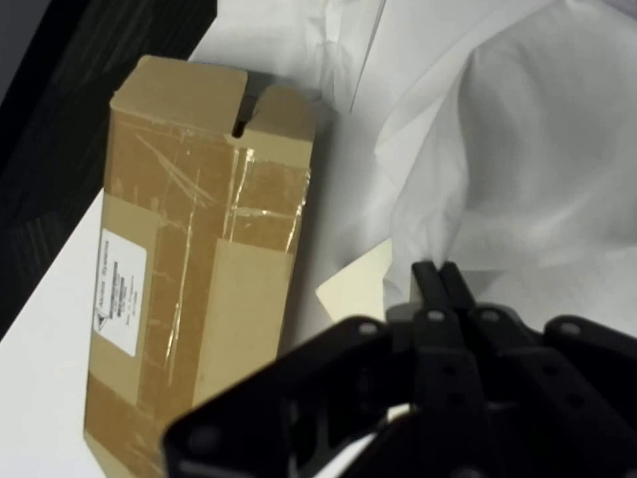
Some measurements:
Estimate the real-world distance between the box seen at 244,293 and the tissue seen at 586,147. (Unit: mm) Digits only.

183

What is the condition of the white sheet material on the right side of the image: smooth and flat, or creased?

The white sheet material on the right is creased and loosely bunched.

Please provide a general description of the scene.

A black robotic gripper extends from the bottom of the image over a white surface. A brown cardboard box with tape and a white label lies on the left, while thin, creased white sheets are spread across the right and upper areas. A dark area is visible in the upper left corner.

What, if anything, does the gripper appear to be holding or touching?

The tips of the gripper appear to be pinching or touching a thin, white, tissue-like sheet.

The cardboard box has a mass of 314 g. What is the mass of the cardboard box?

The mass of the cardboard box is 314 g.

